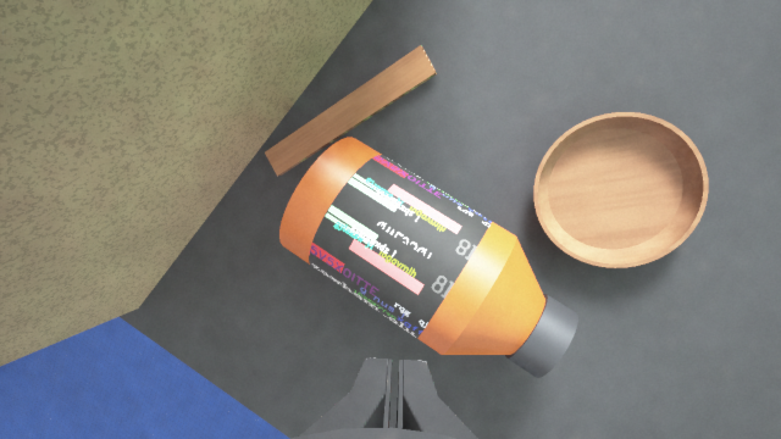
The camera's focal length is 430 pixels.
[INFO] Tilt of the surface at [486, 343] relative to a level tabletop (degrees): 39 degrees
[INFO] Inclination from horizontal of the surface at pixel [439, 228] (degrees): 46 degrees
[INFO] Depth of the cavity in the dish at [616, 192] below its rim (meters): 0.008 m
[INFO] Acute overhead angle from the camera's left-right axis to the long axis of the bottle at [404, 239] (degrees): 29 degrees
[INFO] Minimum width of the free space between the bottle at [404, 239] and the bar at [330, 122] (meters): 0.014 m
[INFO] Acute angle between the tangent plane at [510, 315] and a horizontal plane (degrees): 39 degrees
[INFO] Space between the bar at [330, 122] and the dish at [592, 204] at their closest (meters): 0.059 m
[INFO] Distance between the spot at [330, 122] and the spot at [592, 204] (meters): 0.125 m
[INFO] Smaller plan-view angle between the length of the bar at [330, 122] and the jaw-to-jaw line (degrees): 32 degrees
